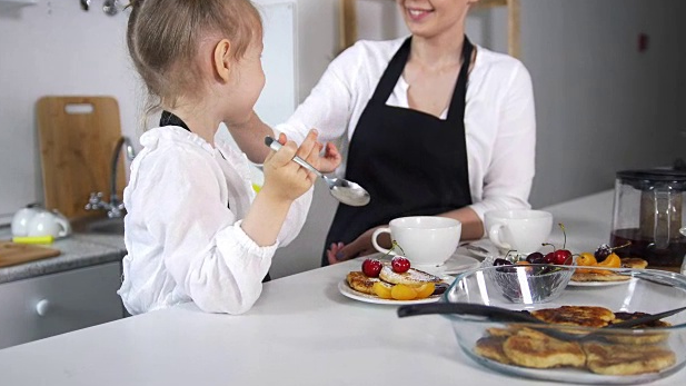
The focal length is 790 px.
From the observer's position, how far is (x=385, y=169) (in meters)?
1.81

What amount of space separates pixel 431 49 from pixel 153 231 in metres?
0.97

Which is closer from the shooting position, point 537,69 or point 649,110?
point 537,69

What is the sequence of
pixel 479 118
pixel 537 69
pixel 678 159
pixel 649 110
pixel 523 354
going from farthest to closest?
pixel 649 110
pixel 537 69
pixel 678 159
pixel 479 118
pixel 523 354

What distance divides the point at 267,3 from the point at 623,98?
2.67 m

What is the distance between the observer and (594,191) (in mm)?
4082

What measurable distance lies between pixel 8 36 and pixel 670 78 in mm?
3886

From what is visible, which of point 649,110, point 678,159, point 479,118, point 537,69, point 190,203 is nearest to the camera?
point 190,203

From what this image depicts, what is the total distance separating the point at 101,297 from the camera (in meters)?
2.03

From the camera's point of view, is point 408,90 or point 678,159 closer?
point 408,90

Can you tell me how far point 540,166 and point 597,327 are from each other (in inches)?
115

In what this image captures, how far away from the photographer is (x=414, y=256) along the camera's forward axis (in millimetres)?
1180

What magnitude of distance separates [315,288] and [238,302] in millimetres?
163

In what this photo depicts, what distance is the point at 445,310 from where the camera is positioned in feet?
2.47

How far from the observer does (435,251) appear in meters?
1.17

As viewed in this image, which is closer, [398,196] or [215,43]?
[215,43]

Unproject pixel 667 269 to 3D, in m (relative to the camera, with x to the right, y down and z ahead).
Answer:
(0.49, 0.12, 1.19)

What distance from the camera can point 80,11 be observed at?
239cm

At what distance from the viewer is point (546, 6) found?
11.7 feet

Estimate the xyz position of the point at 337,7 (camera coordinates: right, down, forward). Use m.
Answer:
(-0.02, -0.57, 2.43)

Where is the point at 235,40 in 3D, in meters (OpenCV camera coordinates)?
(-0.16, -0.22, 1.16)

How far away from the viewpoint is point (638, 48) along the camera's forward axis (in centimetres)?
446

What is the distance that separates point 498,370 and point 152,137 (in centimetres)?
57
